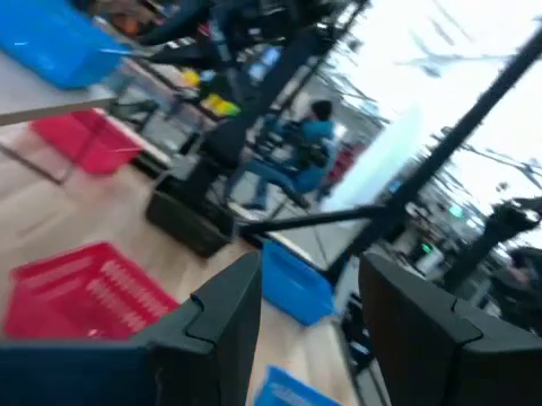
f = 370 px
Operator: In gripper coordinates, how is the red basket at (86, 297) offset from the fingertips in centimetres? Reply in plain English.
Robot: 20.8 cm to the left, 15.3 cm down and 21.2 cm forward in the gripper frame.
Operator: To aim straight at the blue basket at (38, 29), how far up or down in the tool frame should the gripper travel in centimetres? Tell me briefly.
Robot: Approximately 9.5 cm up.
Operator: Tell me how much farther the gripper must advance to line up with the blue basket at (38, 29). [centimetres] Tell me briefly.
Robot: 27.4 cm more.
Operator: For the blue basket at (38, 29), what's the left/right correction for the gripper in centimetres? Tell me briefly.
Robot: About 23.8 cm to the left.
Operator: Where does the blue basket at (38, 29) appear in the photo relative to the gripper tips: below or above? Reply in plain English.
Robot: In the photo, the blue basket at (38, 29) is above the gripper tips.
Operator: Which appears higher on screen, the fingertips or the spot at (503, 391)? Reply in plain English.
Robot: In the image, the fingertips appear higher than the spot at (503, 391).
